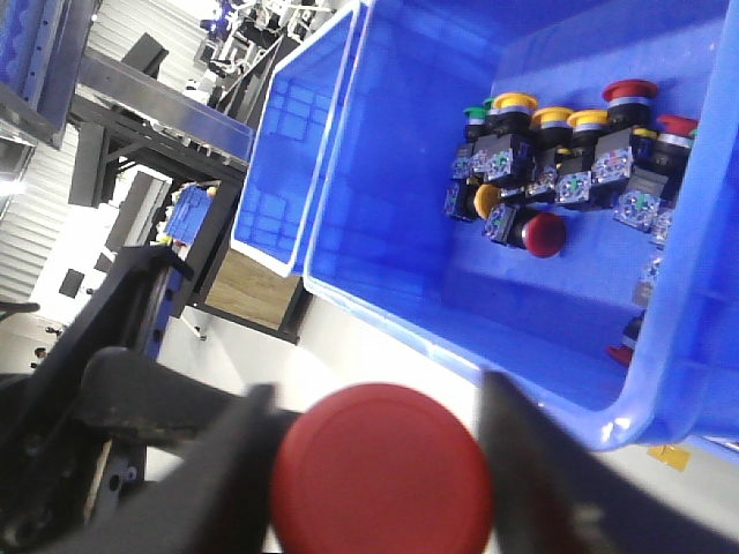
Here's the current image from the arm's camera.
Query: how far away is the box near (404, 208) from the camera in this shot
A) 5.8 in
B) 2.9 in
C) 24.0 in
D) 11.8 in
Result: C
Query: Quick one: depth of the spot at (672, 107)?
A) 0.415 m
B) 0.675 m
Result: A
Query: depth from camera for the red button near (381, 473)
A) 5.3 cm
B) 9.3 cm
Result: B
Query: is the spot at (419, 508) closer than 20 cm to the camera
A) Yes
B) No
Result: A
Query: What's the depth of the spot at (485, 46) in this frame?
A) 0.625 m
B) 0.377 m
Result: A
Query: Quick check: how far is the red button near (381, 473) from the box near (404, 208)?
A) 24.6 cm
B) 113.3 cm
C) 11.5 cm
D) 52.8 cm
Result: D
